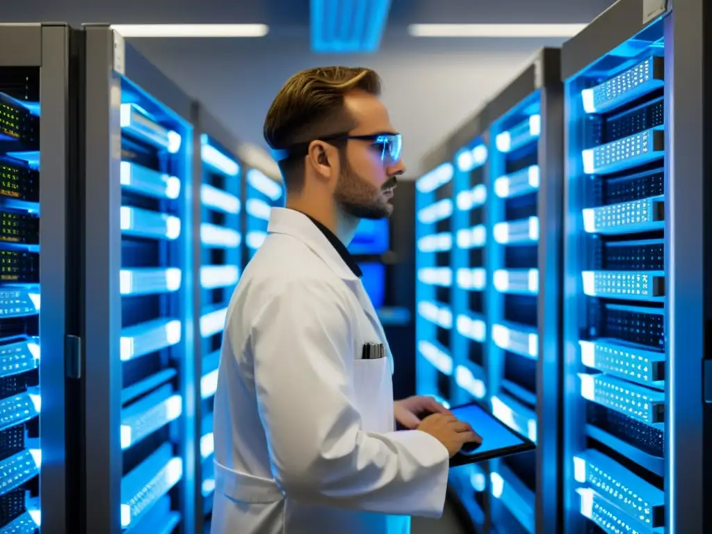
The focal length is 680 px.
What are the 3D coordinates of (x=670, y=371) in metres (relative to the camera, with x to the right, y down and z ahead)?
(0.71, 0.24, 1.54)

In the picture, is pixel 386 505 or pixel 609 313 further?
pixel 609 313

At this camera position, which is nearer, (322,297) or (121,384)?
(322,297)

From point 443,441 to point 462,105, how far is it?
13.7ft

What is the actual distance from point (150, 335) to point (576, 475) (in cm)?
150

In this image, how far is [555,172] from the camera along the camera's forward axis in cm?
215

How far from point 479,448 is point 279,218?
0.68 m

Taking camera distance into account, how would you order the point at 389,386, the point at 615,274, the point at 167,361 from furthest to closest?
the point at 167,361 → the point at 615,274 → the point at 389,386

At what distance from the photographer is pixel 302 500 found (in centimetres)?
129

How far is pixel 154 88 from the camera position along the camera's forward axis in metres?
2.35

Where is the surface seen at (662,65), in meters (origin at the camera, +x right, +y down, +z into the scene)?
(0.75, -0.49, 1.67)

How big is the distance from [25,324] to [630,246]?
179cm

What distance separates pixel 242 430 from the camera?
4.76ft

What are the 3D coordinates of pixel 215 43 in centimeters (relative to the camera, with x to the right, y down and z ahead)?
(-106, -169, 514)

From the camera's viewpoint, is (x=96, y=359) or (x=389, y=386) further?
(x=96, y=359)

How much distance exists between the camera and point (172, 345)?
2.89 m

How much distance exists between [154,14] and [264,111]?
1.06 meters

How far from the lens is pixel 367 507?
4.36 feet

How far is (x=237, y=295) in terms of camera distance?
143 centimetres

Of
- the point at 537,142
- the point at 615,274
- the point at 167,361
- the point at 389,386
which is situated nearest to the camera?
the point at 389,386

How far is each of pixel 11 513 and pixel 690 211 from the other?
77.7 inches

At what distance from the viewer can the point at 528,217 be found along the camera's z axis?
8.76ft

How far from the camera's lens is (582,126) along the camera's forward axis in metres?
2.14
